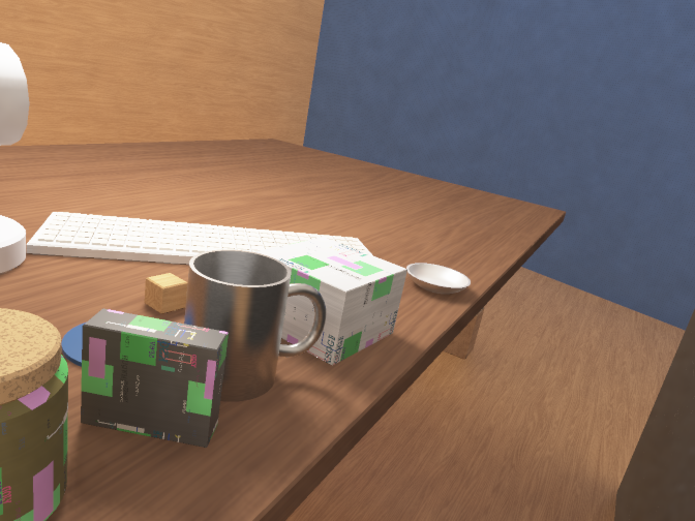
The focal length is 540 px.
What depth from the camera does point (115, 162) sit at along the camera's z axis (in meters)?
1.107

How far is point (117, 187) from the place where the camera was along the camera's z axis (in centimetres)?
93.0

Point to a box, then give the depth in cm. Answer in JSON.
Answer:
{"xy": [152, 376], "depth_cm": 34.3}

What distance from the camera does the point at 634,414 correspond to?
204.4 centimetres

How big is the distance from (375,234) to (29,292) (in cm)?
55.8

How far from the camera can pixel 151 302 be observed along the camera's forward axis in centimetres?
52.9

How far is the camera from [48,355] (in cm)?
25.6

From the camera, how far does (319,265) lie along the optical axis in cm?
51.7

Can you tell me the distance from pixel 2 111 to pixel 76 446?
0.345 meters

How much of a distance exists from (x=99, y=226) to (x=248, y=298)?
0.386 m

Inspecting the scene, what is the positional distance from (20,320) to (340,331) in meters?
0.263

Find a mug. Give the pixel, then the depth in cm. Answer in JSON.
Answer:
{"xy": [247, 314], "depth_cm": 39.0}

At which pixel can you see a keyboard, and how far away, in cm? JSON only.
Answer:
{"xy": [154, 239], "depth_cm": 66.9}

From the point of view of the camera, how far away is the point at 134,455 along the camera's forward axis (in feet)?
1.115

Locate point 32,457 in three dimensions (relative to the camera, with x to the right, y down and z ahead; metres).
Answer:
(-0.151, 0.095, 0.255)

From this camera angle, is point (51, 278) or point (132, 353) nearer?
point (132, 353)

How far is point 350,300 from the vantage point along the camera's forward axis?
1.563ft

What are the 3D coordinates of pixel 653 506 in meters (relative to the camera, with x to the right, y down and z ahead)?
(0.612, 0.493, 1.114)
